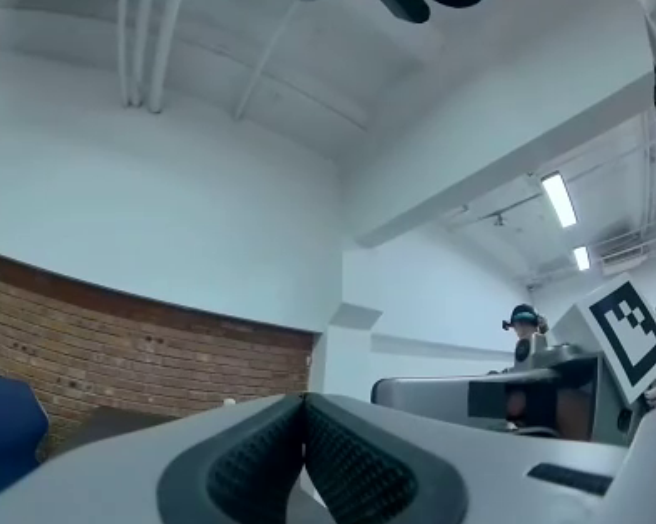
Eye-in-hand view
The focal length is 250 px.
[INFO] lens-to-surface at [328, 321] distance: 1.97 m
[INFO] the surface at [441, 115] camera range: 1.62 m
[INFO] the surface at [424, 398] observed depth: 0.13 m
